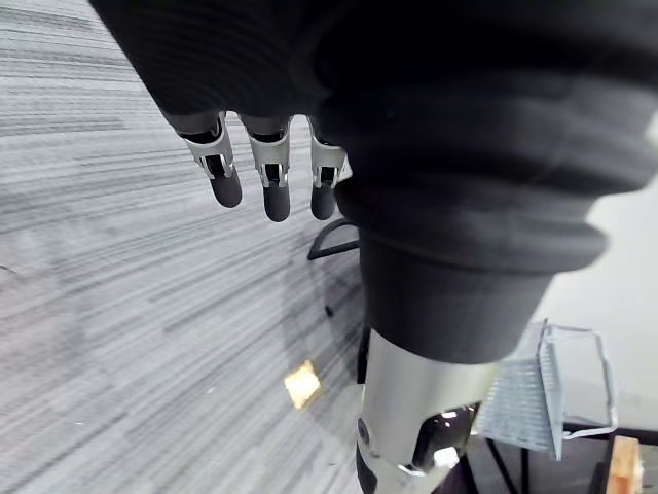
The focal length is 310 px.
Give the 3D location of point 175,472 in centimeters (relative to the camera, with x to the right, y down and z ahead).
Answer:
(-30.6, 40.6, 58.5)

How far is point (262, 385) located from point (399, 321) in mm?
785

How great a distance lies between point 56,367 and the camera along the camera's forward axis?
482 mm

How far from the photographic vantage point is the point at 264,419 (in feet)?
2.467

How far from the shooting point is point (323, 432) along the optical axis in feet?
2.925

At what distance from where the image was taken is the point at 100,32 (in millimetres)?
591

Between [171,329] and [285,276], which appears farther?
[285,276]

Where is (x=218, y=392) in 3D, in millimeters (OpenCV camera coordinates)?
(-258, 293, 675)

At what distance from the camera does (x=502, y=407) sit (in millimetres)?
857

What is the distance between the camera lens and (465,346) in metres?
0.060

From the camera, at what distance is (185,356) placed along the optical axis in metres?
0.633

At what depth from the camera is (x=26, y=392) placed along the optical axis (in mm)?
451

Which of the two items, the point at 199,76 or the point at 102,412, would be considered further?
the point at 102,412

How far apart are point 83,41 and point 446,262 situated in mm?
815

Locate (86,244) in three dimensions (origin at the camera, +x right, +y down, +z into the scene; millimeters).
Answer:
(-431, -23, 534)

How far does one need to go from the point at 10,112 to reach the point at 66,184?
127mm

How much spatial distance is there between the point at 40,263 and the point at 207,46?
611mm

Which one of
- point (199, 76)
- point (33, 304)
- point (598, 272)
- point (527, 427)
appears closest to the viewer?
point (199, 76)

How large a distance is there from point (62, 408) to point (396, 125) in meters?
0.662

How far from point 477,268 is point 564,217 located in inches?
0.70

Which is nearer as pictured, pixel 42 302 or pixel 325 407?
pixel 42 302

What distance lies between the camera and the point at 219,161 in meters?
0.147

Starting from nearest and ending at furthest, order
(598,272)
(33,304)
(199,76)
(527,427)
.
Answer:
1. (199,76)
2. (33,304)
3. (527,427)
4. (598,272)
